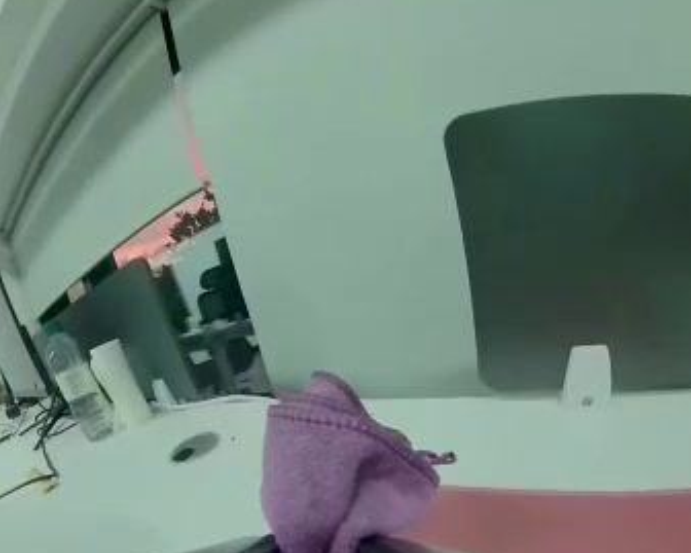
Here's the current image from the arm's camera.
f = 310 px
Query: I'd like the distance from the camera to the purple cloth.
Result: approximately 83 millimetres
